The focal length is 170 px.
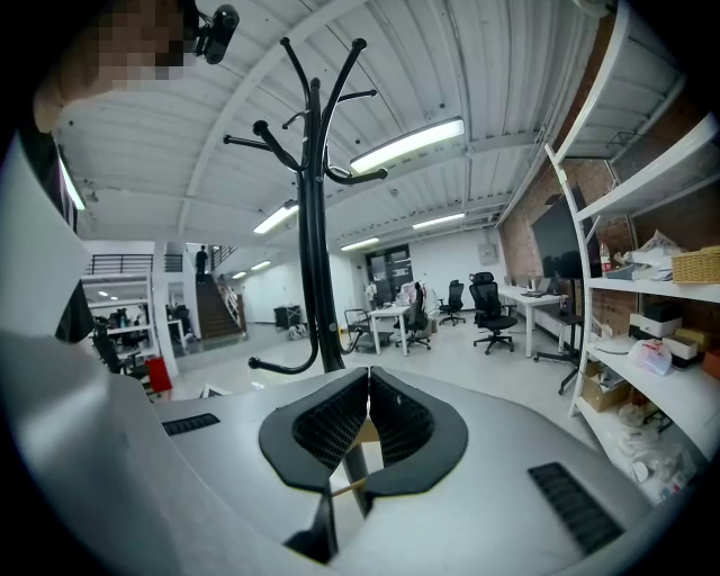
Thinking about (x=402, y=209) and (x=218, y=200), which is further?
(x=402, y=209)

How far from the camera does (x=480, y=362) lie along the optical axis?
75.36 inches

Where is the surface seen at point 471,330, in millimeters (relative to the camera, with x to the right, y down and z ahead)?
(2304, 971, 3278)

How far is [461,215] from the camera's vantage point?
3.299m

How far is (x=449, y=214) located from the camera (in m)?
3.556

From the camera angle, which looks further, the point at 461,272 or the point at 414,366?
the point at 461,272

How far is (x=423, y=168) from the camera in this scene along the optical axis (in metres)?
1.978

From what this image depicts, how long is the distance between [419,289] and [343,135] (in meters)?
2.480

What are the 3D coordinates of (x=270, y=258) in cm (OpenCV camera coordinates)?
(-286.1, -82.4, 467.4)

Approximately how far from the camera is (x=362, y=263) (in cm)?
504.7

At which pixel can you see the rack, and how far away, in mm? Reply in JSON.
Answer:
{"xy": [317, 226], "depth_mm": 247}

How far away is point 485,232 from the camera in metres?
4.160

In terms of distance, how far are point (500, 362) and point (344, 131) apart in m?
3.369

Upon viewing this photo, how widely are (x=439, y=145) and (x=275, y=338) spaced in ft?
19.245

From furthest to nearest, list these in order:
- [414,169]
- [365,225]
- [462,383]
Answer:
[365,225]
[414,169]
[462,383]

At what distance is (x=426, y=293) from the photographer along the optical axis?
2.769m

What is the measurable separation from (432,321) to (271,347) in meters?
4.113

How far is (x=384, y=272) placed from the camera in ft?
16.413
